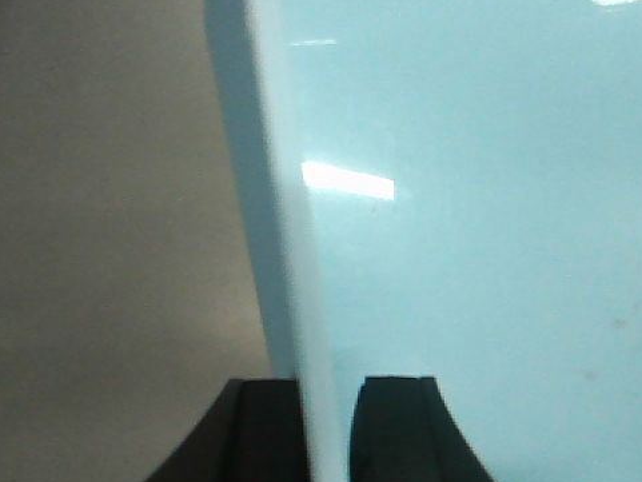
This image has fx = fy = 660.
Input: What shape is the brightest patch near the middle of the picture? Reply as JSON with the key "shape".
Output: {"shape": "elongated rectangle"}
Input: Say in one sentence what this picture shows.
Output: Two black gripper fingers sit on either side of the rim of a smooth, pale blue object, with a plain grey-brown surface to the left.
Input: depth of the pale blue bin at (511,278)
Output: 0.179m
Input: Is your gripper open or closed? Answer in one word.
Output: Open
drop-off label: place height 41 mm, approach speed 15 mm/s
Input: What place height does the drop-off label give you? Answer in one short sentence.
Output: The place height is 41 mm.
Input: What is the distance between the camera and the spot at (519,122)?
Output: 0.195m
